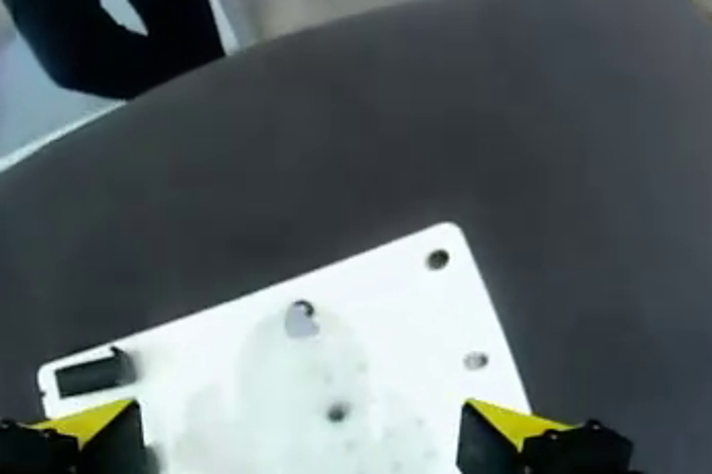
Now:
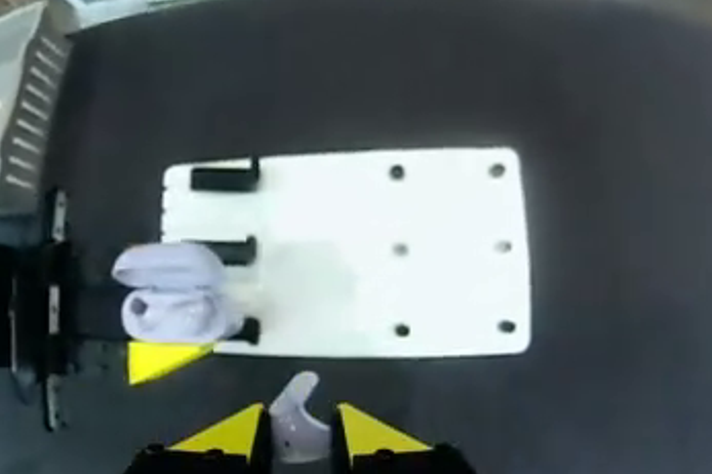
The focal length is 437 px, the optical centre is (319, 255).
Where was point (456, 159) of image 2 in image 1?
[381, 259]
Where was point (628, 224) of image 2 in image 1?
[627, 254]
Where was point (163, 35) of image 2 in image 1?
[5, 203]
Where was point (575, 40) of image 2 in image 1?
[481, 43]
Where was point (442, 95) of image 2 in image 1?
[333, 179]
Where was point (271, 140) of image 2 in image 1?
[139, 308]
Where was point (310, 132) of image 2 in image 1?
[181, 284]
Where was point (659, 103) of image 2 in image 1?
[608, 82]
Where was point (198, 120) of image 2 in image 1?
[56, 301]
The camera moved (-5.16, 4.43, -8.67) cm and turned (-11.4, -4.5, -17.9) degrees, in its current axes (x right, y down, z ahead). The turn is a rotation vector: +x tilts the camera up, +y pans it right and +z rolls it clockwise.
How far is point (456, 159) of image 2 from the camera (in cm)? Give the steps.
In image 1: (381, 259)
Lens distortion: too large to triangulate
Depth by eye ≈ 32.2 cm
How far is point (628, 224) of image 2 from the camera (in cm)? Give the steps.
In image 1: (627, 254)
Lens distortion: too large to triangulate
Depth by eye ≈ 29.3 cm
